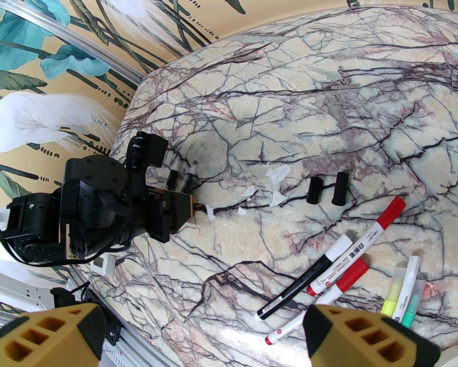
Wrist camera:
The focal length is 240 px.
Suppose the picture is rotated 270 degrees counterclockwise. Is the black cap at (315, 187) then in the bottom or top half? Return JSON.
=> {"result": "bottom"}
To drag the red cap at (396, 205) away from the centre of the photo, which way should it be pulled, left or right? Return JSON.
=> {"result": "right"}
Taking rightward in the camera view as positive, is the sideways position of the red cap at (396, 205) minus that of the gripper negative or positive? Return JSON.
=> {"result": "positive"}
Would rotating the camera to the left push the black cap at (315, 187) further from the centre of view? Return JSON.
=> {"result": "yes"}
